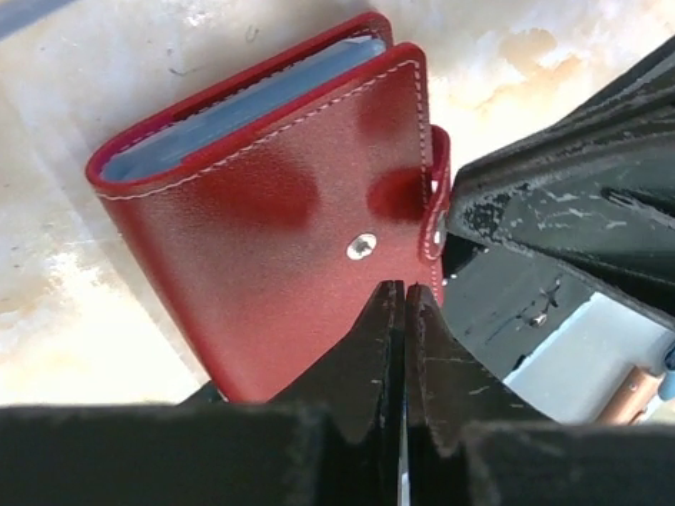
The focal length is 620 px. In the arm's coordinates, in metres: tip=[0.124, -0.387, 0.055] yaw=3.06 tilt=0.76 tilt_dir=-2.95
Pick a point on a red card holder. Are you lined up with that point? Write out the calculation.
Red card holder: at (292, 216)
Spot straight below the gripper: (350, 258)
Error right in the image ≈ -0.015 m
Error up in the image ≈ 0.021 m
Image right, in the arm's axes = (cos(yaw), sin(yaw)) = (cos(3.06), sin(3.06)) = (-0.997, 0.082)
Image up, in the arm's axes = (-sin(yaw), cos(yaw)) = (-0.082, -0.997)
Move = error right × image right + error up × image up = -0.015 × (-0.997, 0.082) + 0.021 × (-0.082, -0.997) = (0.013, -0.022) m
New position = tip + move = (0.124, -0.387) + (0.013, -0.022) = (0.137, -0.409) m
Distance to move = √(0.013² + (-0.022)²) = 0.026 m
Lined up (within 0.02 m)? 0.026 ≥ 0.02, so no
